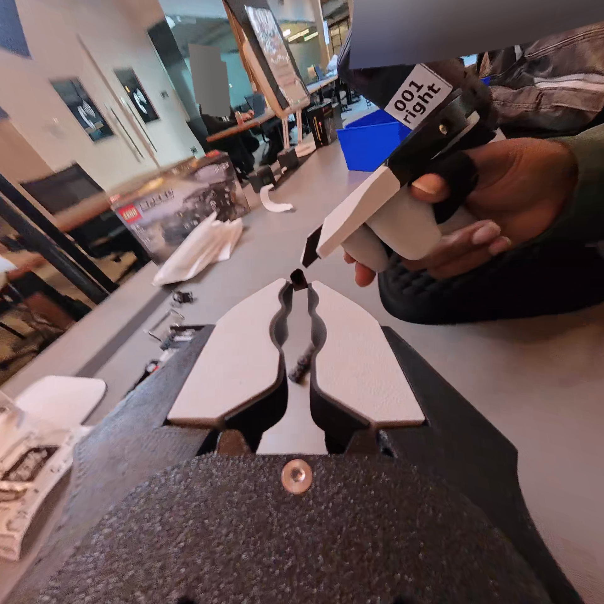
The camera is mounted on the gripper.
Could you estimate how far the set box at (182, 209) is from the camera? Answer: ~559 mm
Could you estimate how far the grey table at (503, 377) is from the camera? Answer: ~189 mm
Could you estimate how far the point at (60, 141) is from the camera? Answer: ~3638 mm
